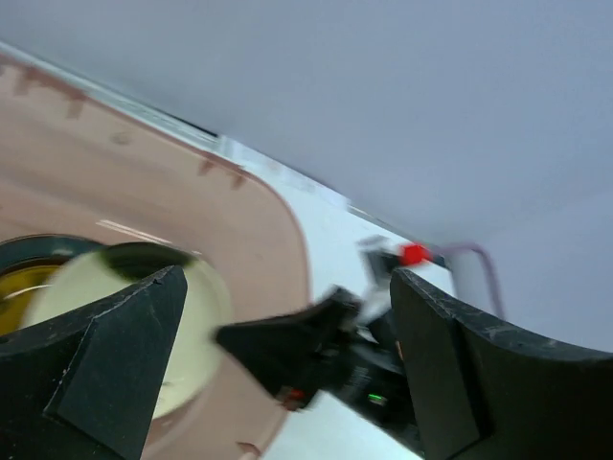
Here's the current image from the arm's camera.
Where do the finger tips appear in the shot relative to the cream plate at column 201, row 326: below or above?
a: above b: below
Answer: a
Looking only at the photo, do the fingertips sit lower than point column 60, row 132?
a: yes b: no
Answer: a
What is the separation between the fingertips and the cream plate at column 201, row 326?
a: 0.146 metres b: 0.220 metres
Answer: b
